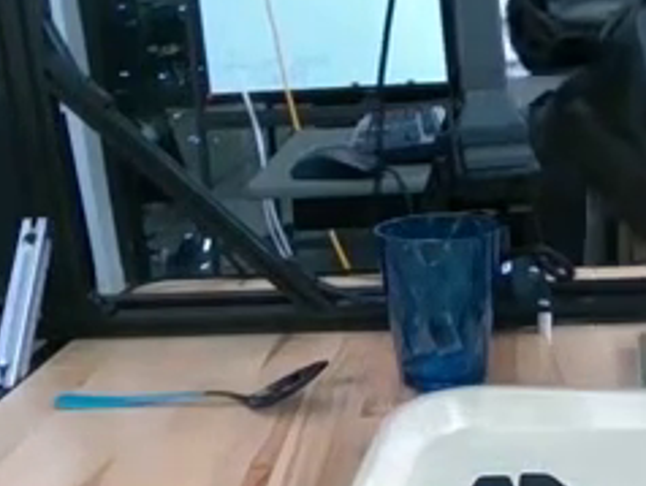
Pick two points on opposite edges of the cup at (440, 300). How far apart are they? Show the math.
Real size ≈ 7.4 cm
Opposite edges: (388, 307), (493, 293)
Size in pixels = √((493 − 388)² + (307 − 293)²) = 106 px
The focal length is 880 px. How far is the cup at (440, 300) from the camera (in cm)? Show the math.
Depth = focal length × real size / size in pixels = 880 × 7.4 / 106 = 61.4 cm
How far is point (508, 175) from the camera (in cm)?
69.8
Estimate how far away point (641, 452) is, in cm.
52.4
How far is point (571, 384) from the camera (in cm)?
63.1
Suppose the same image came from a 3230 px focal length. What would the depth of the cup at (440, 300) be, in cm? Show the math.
Depth = focal length × real size / size in pixels = 3230 × 7.4 / 106 = 225.5 cm
